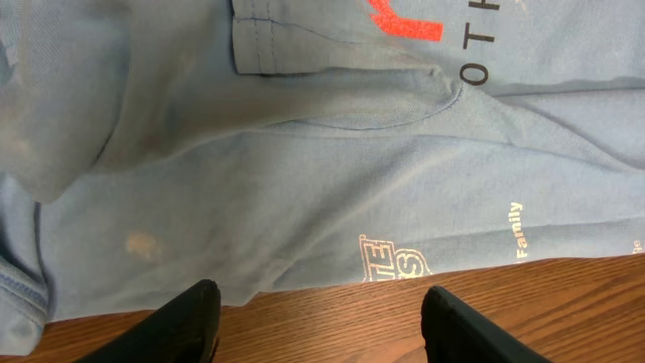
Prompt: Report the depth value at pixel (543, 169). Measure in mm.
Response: ~178 mm.

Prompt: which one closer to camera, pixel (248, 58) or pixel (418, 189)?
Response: Pixel (248, 58).

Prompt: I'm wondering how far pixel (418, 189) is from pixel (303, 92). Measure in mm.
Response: ~78 mm.

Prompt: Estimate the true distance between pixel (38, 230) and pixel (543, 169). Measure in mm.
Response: ~260 mm.

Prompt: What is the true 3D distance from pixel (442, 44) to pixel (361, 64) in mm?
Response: ~40 mm.

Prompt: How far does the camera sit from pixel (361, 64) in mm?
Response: ~148 mm.

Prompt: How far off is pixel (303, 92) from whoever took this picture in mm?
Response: ~150 mm.

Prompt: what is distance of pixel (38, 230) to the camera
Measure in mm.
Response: ~155 mm.

